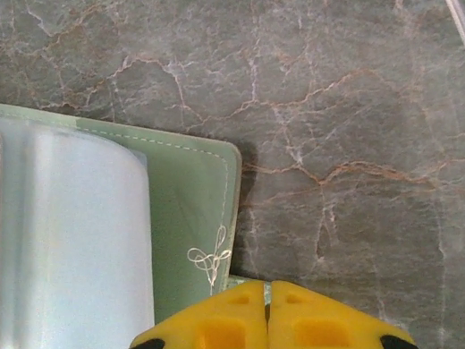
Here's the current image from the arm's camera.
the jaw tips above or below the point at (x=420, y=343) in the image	above
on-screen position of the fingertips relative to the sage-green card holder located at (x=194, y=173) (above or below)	below
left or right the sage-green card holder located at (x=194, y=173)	left
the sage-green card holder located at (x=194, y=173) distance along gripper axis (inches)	1.2
